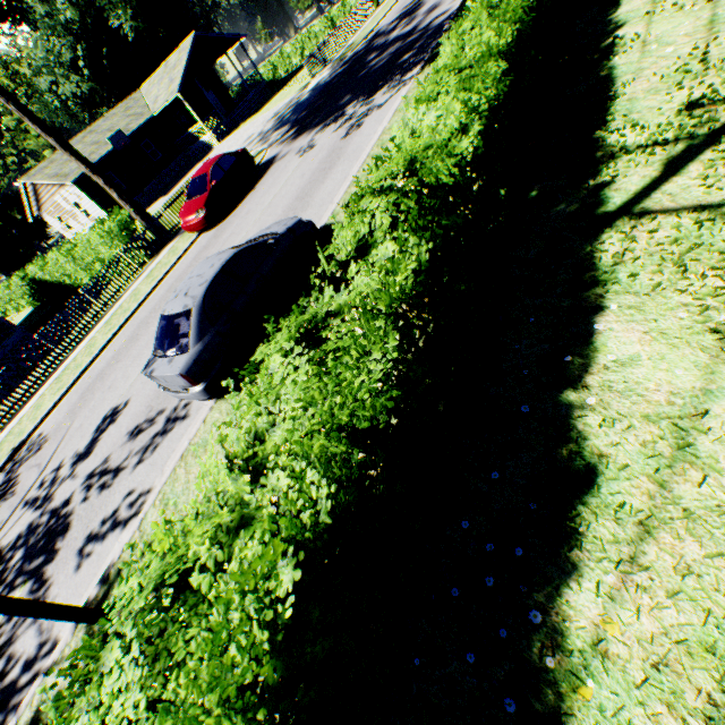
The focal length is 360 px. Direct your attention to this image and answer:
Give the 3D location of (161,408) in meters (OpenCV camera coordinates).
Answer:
(-4.53, 1.03, 8.17)

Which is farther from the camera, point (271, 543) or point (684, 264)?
point (684, 264)

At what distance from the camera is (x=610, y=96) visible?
6441 mm

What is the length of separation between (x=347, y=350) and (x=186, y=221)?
1561cm

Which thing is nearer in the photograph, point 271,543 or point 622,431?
point 271,543

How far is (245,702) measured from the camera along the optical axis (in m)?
1.83

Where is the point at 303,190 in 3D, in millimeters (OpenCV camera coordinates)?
(-2024, -5840, 12336)

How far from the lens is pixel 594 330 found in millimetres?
4039

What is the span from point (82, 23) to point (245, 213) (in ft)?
152

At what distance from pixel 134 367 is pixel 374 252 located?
385 inches

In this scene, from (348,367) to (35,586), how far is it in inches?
315

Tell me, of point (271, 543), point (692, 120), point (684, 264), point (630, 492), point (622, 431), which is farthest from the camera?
point (692, 120)

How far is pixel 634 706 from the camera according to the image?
2359mm

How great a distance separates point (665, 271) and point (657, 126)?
3009mm

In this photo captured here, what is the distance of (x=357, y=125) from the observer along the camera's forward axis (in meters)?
13.8

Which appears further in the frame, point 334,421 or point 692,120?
point 692,120

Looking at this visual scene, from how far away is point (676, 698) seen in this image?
2.26 meters

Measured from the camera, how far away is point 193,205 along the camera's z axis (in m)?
15.3

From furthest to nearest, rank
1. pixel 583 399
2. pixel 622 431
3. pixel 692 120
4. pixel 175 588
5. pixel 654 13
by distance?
1. pixel 654 13
2. pixel 692 120
3. pixel 583 399
4. pixel 622 431
5. pixel 175 588

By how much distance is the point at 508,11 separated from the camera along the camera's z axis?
5969 mm

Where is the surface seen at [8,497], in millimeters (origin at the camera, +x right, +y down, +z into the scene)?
(-9315, 3562, 9539)

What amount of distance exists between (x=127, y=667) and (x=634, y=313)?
5197 mm

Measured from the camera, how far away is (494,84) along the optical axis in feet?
16.5
